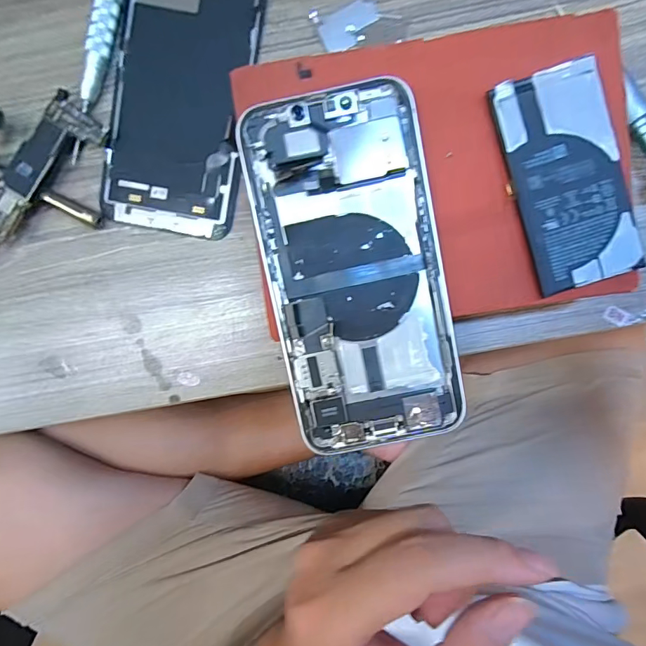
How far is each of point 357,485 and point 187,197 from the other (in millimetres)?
397

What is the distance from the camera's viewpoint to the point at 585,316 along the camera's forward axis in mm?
225

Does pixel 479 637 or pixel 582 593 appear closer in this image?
pixel 479 637

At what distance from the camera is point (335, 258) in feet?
0.62

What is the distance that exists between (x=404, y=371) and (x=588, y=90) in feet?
0.44

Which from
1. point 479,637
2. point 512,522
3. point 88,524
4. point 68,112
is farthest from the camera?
point 512,522

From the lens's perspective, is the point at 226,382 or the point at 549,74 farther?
the point at 226,382

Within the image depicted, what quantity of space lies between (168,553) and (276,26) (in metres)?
0.39

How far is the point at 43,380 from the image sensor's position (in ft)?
0.78

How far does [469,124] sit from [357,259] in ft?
0.23

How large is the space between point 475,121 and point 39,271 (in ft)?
0.74

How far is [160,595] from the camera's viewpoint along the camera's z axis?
0.36 meters

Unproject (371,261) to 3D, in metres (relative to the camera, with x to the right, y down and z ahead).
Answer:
(0.021, -0.025, 0.189)

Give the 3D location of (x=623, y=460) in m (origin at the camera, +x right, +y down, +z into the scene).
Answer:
(0.285, 0.131, 0.396)

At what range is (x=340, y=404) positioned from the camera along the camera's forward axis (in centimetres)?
18.8

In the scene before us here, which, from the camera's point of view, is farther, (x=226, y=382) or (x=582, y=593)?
(x=582, y=593)

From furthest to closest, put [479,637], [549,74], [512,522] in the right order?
1. [512,522]
2. [549,74]
3. [479,637]

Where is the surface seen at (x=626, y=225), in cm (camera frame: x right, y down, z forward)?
(12.5, -3.9, 17.9)

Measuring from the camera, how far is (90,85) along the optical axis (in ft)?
0.74

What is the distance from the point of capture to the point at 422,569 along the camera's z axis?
0.15 metres

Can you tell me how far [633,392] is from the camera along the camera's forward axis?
0.39 metres

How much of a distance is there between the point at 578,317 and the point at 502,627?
153 mm

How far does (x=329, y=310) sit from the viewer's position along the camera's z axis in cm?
19.0
